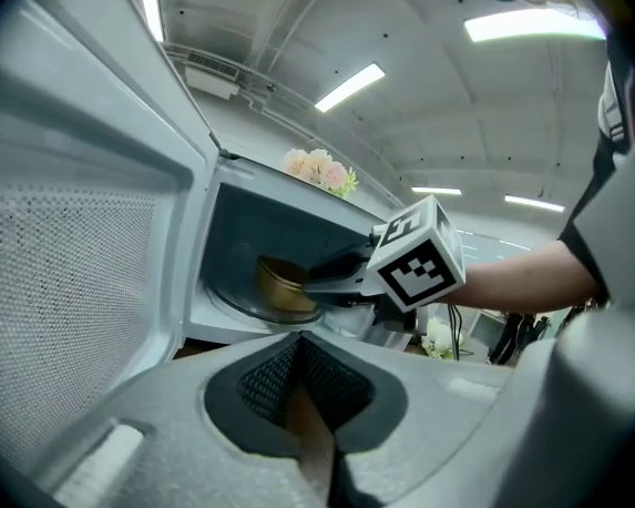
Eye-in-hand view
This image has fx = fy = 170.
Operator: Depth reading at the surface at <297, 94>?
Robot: 205.9 cm
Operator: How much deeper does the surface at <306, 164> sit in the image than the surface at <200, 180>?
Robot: 14.8 cm
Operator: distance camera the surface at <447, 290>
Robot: 12.9 cm
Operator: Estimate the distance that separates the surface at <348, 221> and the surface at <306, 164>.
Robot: 12.7 cm
